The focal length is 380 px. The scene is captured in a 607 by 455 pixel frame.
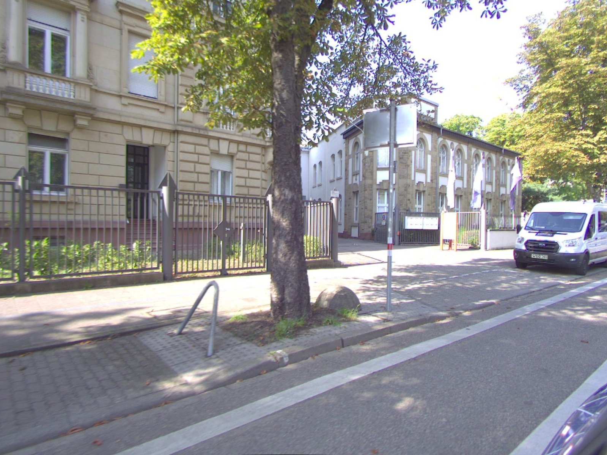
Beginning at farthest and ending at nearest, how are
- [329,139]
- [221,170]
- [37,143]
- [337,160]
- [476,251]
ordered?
[337,160]
[476,251]
[221,170]
[37,143]
[329,139]

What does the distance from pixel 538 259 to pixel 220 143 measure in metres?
12.3

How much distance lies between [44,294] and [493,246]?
19245 mm

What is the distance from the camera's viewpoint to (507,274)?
38.1 ft

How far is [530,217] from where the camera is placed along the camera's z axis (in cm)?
1411

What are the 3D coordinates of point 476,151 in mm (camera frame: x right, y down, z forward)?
(14205, -6015, 31626)

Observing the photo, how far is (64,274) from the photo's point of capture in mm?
7045

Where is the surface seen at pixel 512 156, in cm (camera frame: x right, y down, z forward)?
(1970, -648, 3647)

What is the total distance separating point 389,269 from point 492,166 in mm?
27475

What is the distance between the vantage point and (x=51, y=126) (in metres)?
11.7

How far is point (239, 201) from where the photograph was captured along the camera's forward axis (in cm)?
963

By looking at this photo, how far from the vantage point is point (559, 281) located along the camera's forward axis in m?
10.7

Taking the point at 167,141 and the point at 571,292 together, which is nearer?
the point at 571,292

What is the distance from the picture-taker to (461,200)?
30445mm

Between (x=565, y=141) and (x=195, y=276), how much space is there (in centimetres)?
1668

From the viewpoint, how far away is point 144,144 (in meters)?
13.8

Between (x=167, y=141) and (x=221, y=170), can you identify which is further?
(x=221, y=170)

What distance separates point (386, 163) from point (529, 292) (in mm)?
17451

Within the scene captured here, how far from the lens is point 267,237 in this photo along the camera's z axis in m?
17.9

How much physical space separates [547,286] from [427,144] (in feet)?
59.9

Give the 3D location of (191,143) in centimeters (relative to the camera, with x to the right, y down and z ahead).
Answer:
(-446, -321, 1470)

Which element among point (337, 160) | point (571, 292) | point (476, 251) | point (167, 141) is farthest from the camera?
point (337, 160)
